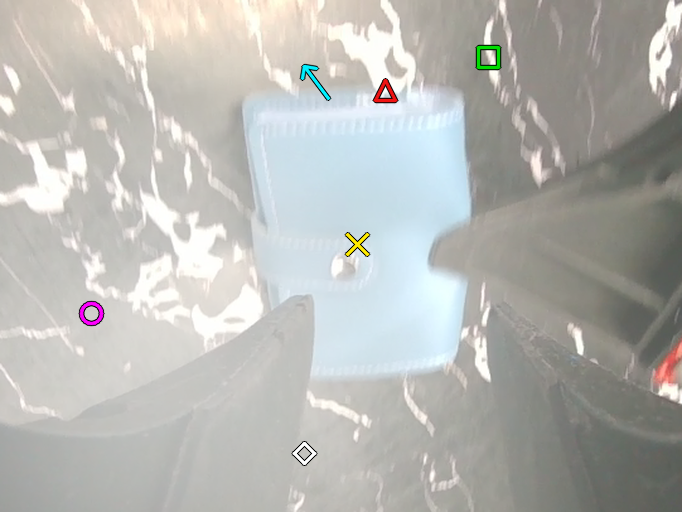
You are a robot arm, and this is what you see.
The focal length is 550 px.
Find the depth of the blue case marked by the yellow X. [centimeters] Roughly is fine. 19
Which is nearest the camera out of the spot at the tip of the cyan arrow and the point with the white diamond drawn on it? spot at the tip of the cyan arrow
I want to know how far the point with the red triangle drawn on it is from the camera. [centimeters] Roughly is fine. 22
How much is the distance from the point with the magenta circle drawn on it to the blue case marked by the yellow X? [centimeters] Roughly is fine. 10
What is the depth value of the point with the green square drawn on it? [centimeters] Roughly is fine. 23
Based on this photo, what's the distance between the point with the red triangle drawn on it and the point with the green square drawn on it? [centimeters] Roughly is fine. 5
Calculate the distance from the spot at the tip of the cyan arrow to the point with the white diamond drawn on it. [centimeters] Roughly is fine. 17
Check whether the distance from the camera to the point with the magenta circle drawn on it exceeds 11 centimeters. yes
